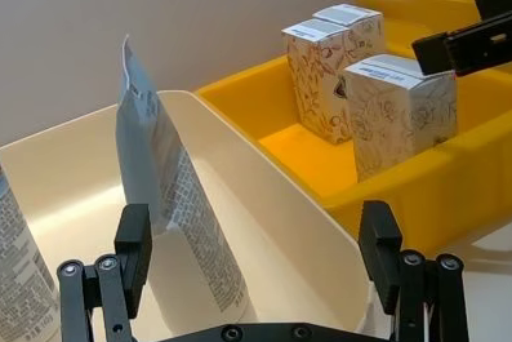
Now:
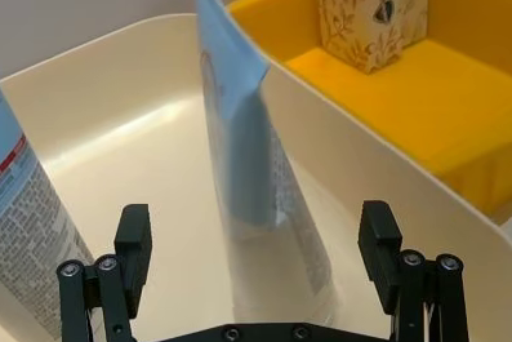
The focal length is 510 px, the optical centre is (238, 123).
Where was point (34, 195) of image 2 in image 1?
[0, 214]
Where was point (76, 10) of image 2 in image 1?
[82, 86]
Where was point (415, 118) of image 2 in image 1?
hidden
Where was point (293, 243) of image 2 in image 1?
[188, 253]
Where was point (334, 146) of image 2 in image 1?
[268, 193]
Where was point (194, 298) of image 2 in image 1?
[142, 329]
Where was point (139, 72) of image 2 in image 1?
hidden
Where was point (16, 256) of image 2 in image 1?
out of view
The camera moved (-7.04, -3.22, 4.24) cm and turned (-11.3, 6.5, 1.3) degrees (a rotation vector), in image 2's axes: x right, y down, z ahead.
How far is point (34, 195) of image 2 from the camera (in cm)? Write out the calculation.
Match in image 1: (0, 214)
Lens distortion: small
With the camera's turn undone = (0, 214) rotated by (11.3, -6.5, -1.3) degrees = (-69, 121)
Disparity in x = -69 - 34 = -103 px
Pixels from centre = -69 - 238 = -307 px
Depth = (focal length × move right - pixels from centre × move ahead) / disparity = (510 × (-7.04) - (-307) × 4.24) / (-103) = (-3590.4 - (-1301.68)) / (-103) = -2288.72 / (-103) = 22.2 cm
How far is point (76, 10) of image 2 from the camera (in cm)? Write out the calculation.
Match in image 1: (82, 86)
Lens distortion: small
With the camera's turn undone = (82, 86) rotated by (11.3, -6.5, -1.3) degrees = (7, -17)
Disparity in x = 7 - 76 = -69 px
Pixels from centre = 7 - 238 = -231 px
Depth = (focal length × move right - pixels from centre × move ahead) / disparity = (510 × (-7.04) - (-231) × 4.24) / (-69) = (-3590.4 - (-979.44)) / (-69) = -2610.96 / (-69) = 37.8 cm
